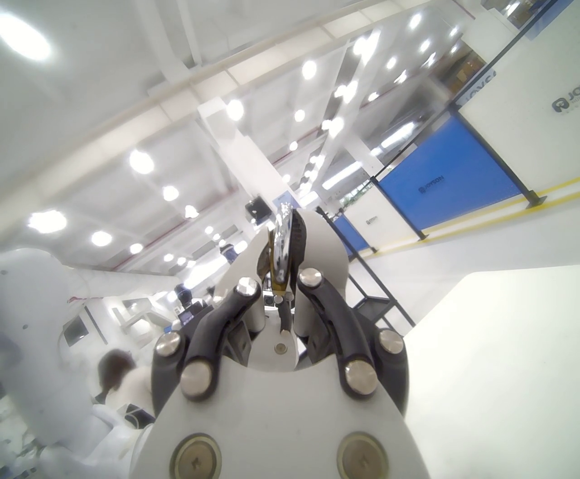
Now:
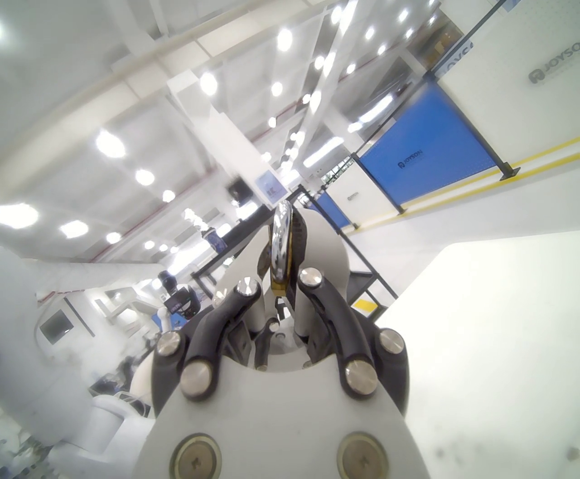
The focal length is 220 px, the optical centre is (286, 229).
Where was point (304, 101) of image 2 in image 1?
[324, 127]
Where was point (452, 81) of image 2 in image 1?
[474, 109]
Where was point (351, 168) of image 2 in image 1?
[370, 191]
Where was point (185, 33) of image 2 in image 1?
[216, 64]
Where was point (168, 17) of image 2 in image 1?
[202, 49]
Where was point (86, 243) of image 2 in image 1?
[110, 252]
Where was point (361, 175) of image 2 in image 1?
[380, 199]
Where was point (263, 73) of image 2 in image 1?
[286, 100]
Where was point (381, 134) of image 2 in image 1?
[401, 159]
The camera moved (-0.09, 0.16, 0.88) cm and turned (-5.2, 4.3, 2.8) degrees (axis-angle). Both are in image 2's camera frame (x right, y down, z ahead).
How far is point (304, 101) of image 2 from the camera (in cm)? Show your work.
Same point in image 1: (324, 127)
Lens distortion: small
Without the rotation = (324, 127) rotated by (5.2, -4.3, -2.8) degrees = (303, 101)
Shift in x = 303 − 304 = -1 px, too small to triangulate
Depth by eye ≈ 488.4 cm
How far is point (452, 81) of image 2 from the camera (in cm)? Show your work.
Same point in image 1: (474, 109)
Lens distortion: too large to triangulate
Depth by eye ≈ 172.1 cm
